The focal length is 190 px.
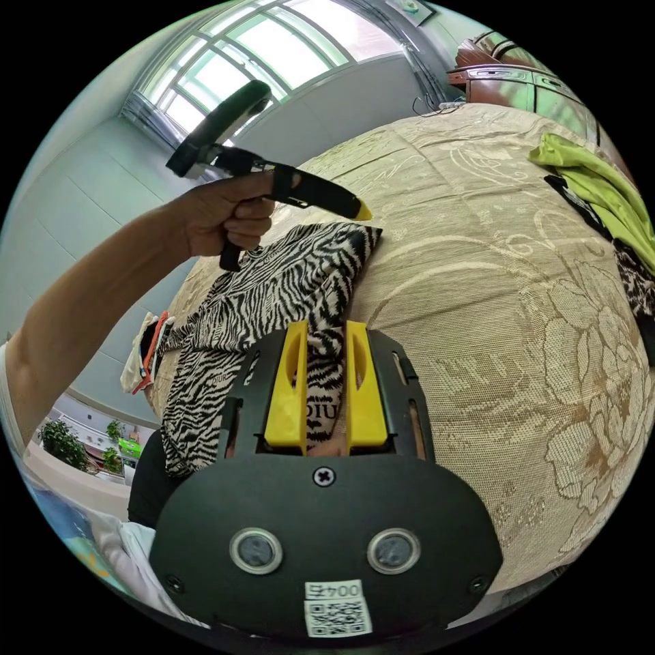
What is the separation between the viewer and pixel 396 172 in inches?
15.41

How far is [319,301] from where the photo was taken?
0.268 meters

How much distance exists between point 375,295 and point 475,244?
0.162 meters

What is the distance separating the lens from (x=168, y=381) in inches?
22.41

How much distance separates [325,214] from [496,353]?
496mm

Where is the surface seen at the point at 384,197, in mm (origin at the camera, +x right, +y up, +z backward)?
(123, 310, -356)

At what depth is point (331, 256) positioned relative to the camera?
0.914ft

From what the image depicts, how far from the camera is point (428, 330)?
0.189m

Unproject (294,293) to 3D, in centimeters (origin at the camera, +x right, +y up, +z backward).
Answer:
(-6.5, 7.6, -33.8)

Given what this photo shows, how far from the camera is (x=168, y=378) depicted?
0.579 metres

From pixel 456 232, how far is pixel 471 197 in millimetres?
120

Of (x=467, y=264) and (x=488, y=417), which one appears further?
(x=467, y=264)

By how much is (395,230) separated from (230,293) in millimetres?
473

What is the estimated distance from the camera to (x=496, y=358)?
0.451 ft

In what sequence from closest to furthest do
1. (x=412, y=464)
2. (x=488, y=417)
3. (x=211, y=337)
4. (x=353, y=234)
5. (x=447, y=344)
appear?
(x=412, y=464), (x=488, y=417), (x=447, y=344), (x=353, y=234), (x=211, y=337)

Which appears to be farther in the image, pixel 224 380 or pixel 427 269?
pixel 224 380

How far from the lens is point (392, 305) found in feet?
0.743

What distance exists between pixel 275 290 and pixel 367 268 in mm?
194

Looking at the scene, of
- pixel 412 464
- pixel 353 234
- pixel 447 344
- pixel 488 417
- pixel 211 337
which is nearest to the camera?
pixel 412 464

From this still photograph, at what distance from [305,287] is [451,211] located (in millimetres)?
287

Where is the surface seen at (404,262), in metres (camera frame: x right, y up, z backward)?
(0.105, 0.102, -0.247)

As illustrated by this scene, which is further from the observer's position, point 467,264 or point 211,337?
point 211,337

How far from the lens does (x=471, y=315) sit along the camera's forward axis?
0.552ft
